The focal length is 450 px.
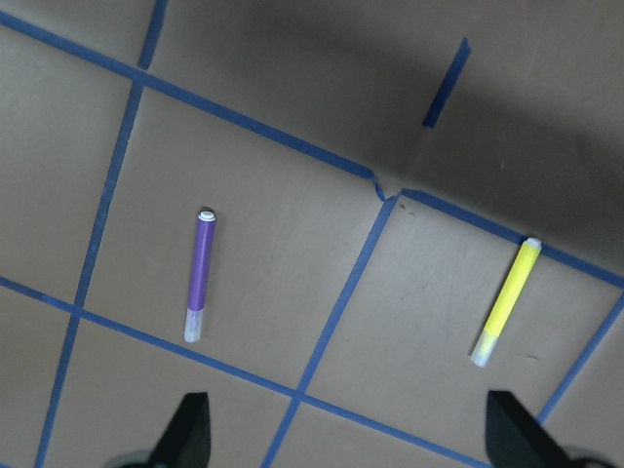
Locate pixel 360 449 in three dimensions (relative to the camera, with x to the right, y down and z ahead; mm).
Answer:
(48, 235, 490)

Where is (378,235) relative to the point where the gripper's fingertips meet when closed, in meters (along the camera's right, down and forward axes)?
(0.046, -0.057, 0.254)

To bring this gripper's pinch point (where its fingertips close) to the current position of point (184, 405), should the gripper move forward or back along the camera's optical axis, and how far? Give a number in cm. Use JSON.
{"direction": "back", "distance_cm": 2.4}

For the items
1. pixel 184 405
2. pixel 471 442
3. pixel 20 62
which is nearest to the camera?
pixel 184 405

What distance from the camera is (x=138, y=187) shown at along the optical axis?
0.411 metres

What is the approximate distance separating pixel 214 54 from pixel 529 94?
26.2 centimetres

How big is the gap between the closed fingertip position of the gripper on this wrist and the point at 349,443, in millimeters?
369

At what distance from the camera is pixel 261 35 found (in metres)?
0.367

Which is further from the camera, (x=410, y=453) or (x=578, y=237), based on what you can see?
(x=410, y=453)

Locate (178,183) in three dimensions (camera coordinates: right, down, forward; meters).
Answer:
(-0.124, -0.045, 0.409)

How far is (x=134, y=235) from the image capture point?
426 mm

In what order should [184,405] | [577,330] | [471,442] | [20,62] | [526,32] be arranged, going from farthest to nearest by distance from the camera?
[471,442] → [577,330] → [20,62] → [526,32] → [184,405]

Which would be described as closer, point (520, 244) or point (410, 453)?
point (520, 244)

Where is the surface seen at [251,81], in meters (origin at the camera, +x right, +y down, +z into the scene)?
(-0.055, -0.128, 0.378)

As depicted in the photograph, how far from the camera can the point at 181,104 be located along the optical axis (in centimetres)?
38.7

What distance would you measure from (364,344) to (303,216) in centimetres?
14.4

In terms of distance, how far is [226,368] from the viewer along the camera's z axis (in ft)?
1.529

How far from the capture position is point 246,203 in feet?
1.350

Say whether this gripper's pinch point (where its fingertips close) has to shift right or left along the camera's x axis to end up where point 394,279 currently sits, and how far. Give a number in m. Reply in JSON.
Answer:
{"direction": "right", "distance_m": 0.062}

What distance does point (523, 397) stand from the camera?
46.0 cm

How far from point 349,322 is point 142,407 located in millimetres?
245

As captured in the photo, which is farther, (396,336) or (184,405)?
(396,336)

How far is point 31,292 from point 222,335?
0.195 m

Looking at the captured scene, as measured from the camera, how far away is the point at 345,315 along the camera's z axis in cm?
44.1

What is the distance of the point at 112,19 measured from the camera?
0.369 metres

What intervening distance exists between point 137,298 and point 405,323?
0.867 feet

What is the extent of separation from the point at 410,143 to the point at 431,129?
2.1 cm
